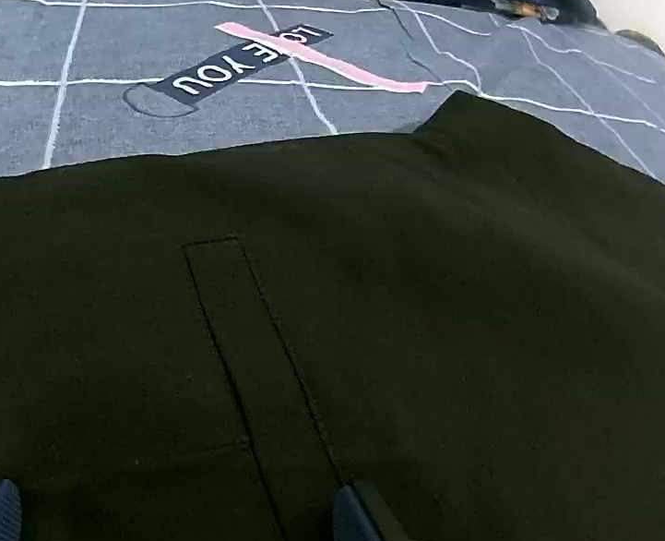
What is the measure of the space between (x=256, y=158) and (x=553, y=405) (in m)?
0.12

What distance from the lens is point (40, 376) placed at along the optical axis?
0.380 feet

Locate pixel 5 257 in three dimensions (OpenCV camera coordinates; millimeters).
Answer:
(-87, -5, 135)

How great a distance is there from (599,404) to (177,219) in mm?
141

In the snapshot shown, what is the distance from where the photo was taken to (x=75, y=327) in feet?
0.42

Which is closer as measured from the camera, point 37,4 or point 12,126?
point 12,126

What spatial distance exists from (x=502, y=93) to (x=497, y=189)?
0.16 m

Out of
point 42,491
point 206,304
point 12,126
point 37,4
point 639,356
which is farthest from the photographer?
point 37,4

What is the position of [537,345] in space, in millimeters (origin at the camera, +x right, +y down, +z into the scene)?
(65, 21, 169)

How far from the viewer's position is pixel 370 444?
0.13 m

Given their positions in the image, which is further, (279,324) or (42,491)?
(279,324)

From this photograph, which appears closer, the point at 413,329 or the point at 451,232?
the point at 413,329

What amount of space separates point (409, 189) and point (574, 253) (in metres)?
0.07

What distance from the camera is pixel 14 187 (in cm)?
15.4

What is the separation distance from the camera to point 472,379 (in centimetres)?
15.3

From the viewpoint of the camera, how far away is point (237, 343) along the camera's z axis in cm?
13.7

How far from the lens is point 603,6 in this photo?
768mm

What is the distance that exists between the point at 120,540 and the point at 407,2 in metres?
0.46

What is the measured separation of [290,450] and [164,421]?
2.9 cm

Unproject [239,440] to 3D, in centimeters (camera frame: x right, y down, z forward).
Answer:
(-2.0, 3.7, 12.0)

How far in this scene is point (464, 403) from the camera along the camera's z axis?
0.480 feet

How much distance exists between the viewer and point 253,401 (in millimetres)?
128

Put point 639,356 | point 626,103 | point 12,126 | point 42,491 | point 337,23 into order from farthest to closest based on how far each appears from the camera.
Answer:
point 626,103, point 337,23, point 12,126, point 639,356, point 42,491
